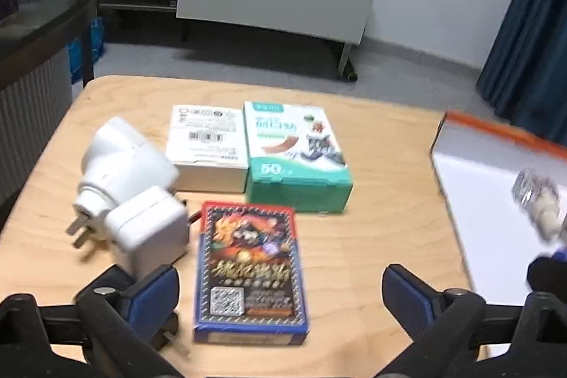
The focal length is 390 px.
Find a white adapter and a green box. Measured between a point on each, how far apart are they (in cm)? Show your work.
White adapter: at (148, 231), depth ~ 18.7 cm
Green box: at (298, 168), depth ~ 26.3 cm
Difference in the image plane ~ 8.6 cm
Depth difference = 26.3 - 18.7 = 7.6 cm
Straight-line distance = sqrt(difference in the image plane**2 + depth difference**2) = sqrt(8.6**2 + 7.6**2) = 11.5 cm
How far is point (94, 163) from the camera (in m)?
0.21
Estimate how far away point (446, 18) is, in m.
1.57
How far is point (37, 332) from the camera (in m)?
0.07
